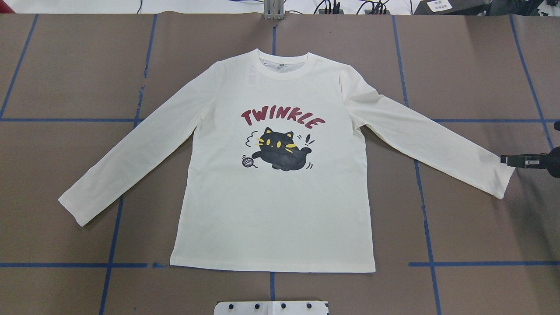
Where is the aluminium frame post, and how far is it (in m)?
(273, 9), 0.989 m
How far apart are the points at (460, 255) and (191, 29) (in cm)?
104.1
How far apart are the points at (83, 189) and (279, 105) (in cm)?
58.3
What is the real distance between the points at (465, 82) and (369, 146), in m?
0.385
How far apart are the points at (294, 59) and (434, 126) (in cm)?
46.9
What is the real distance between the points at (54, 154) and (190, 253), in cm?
48.6
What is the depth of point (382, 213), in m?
0.805
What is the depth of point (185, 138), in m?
0.861
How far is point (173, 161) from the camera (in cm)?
85.4
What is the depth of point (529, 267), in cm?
76.4
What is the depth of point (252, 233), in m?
0.785
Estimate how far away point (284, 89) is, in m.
0.934
